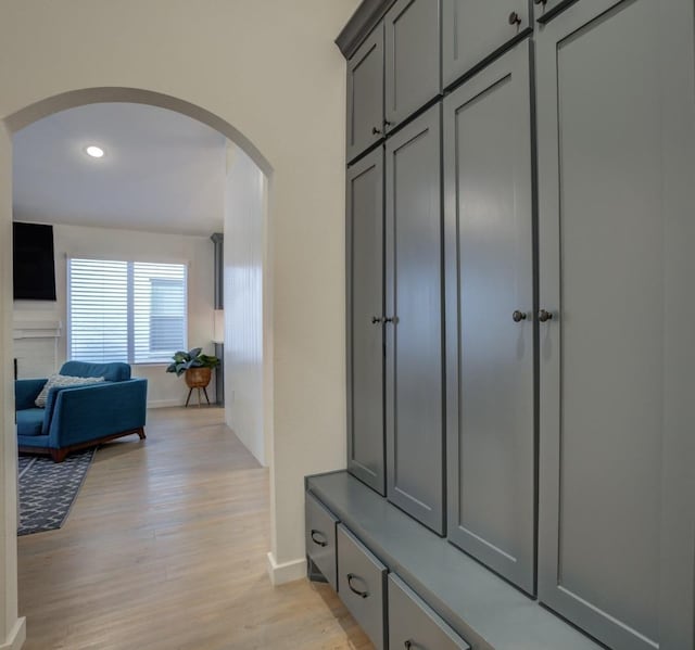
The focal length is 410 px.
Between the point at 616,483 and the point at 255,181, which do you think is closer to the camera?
the point at 616,483

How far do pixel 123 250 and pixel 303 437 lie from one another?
573 centimetres

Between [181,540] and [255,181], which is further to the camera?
[255,181]

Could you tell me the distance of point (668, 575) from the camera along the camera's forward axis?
0.86 m

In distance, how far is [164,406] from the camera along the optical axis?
6.68 meters

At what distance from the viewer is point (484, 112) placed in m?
1.33

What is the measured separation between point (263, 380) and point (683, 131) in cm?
347

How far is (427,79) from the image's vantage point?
158cm

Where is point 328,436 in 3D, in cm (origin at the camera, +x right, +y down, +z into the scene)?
(-10, 59, 217)

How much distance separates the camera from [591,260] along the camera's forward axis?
1.03 m

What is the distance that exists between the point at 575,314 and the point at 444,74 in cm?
100

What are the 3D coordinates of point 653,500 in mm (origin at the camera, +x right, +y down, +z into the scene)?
(666, 383, 899)

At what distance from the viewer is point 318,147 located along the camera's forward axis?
2.15 m

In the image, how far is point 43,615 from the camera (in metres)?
1.83

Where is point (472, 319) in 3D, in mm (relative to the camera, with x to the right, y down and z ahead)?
(420, -18, 1382)

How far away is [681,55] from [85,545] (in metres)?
3.33

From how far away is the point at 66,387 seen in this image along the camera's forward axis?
4008mm

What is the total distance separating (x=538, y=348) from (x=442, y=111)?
0.94 meters

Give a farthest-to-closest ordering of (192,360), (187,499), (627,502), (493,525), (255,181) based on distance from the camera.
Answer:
(192,360) > (255,181) > (187,499) > (493,525) > (627,502)

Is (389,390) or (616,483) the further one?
(389,390)

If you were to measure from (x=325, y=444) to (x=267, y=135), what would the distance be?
159 cm

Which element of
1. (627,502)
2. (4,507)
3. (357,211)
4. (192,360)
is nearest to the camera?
(627,502)

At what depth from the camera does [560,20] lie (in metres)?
1.09
